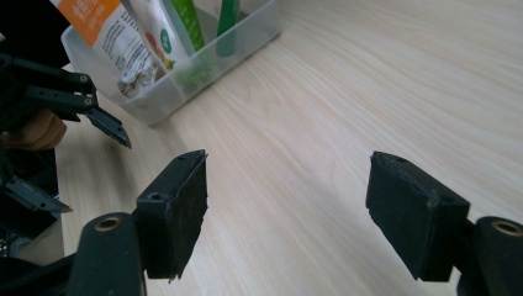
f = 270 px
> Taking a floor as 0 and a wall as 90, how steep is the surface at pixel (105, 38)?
89 degrees.
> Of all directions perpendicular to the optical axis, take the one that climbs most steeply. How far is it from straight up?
52 degrees.
